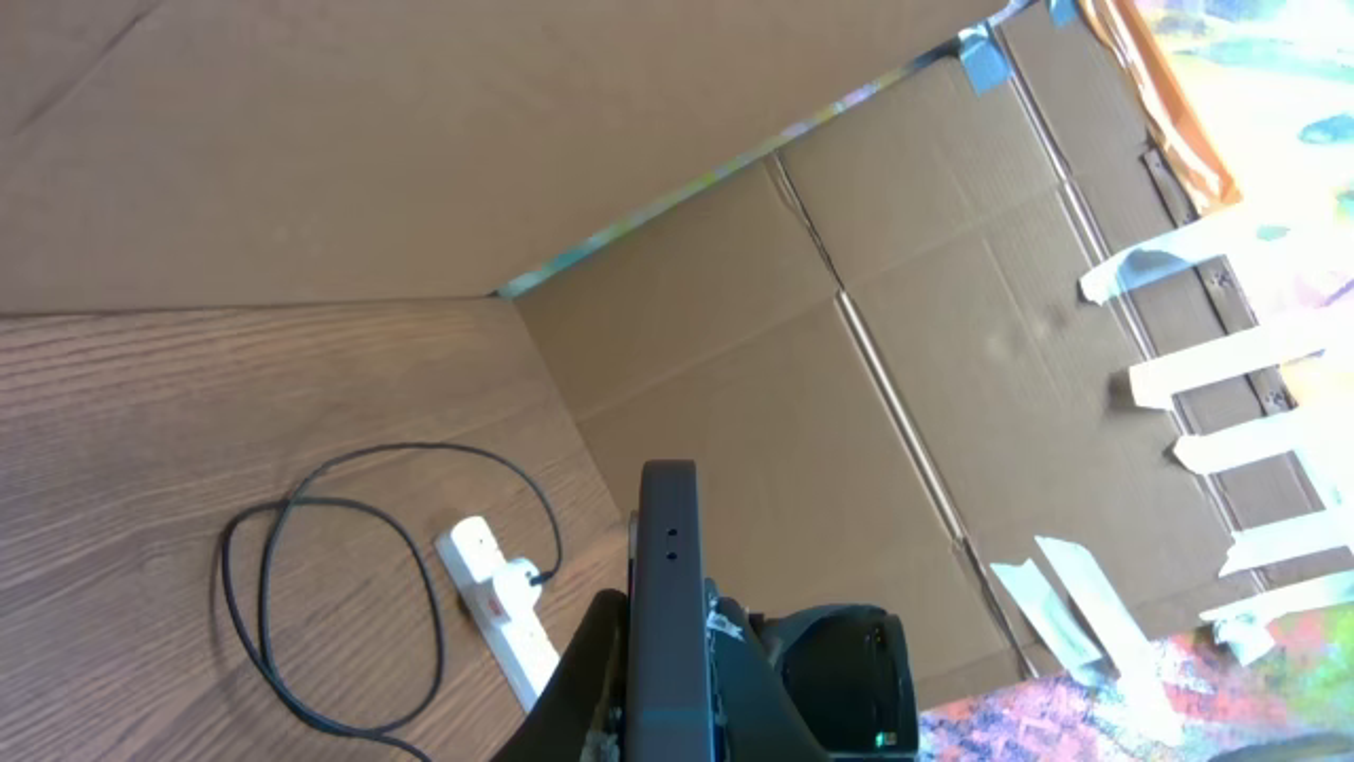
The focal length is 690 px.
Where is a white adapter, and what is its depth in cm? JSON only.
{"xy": [496, 589], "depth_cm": 64.3}
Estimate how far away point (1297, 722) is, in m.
0.89
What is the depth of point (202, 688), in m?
0.43
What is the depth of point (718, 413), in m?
1.01
